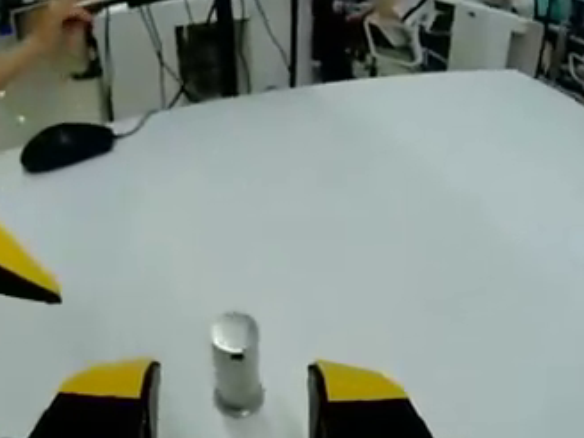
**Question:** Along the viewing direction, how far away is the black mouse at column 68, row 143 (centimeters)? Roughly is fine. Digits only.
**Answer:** 34

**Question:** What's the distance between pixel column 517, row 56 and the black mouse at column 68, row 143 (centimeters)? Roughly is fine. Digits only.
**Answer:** 376

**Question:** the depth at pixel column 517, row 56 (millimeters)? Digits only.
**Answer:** 2860

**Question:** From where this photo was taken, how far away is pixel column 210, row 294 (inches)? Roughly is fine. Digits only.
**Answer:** 9

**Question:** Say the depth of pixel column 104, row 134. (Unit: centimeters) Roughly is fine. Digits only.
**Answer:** 36

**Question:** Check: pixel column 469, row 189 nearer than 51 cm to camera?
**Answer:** yep

